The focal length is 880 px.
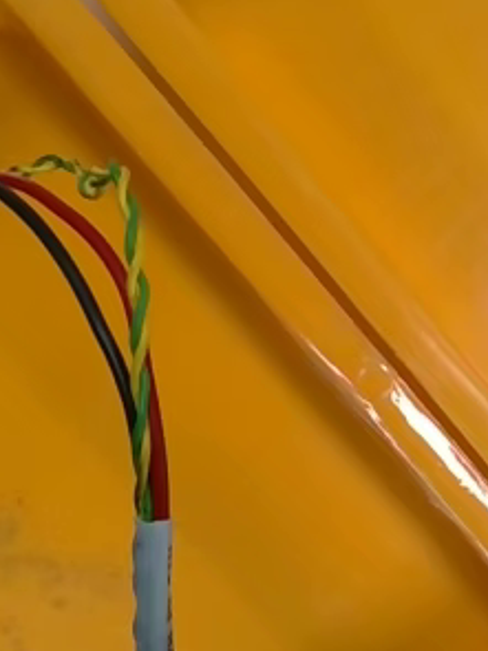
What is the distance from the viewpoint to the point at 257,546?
1.106 feet

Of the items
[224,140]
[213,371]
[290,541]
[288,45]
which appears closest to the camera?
[224,140]

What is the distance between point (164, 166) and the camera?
0.760 feet

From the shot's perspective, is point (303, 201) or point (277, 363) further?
point (277, 363)

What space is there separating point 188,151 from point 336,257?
0.165 feet

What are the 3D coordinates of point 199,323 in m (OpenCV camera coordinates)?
(-0.016, -0.001, 0.312)

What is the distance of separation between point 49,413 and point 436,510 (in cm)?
15.1

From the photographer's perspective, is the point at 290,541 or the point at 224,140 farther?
the point at 290,541

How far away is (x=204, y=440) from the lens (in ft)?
1.06

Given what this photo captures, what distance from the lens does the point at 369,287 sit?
9.77 inches

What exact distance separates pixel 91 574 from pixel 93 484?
3.7 cm

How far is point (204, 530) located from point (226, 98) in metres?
0.17

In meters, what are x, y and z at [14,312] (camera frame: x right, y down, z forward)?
(-0.081, -0.005, 0.301)

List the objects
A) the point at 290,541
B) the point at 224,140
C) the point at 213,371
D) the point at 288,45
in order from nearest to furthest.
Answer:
the point at 224,140, the point at 288,45, the point at 213,371, the point at 290,541

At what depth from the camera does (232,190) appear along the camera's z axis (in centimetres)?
23.5

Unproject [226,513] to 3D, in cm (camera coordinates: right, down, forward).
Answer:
(-0.7, 7.0, 33.2)

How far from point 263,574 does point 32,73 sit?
0.20 meters

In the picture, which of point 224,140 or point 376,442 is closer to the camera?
point 224,140

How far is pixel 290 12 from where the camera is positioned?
288 mm

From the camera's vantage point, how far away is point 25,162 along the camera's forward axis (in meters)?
0.29

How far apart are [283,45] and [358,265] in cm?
9.1

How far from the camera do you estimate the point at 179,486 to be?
0.33 m

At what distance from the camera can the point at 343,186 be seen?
306 mm
